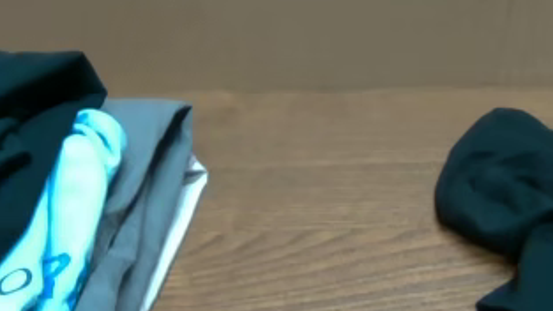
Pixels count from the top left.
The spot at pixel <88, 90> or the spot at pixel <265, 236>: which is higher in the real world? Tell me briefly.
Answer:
The one that's higher is the spot at pixel <88, 90>.
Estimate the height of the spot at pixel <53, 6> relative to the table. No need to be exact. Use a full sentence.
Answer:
Measured up from the table, the spot at pixel <53, 6> is at 9 centimeters.
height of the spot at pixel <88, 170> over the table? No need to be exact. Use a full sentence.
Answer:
Relative to the table, the height of the spot at pixel <88, 170> is 9 centimeters.
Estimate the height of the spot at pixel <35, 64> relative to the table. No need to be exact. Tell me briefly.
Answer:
The spot at pixel <35, 64> is 12 centimeters above the table.
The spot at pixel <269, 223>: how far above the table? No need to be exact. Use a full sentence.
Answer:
Relative to the table, the height of the spot at pixel <269, 223> is 0 centimeters.
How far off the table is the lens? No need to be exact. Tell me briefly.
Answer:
The camera is 25 centimeters above the table.
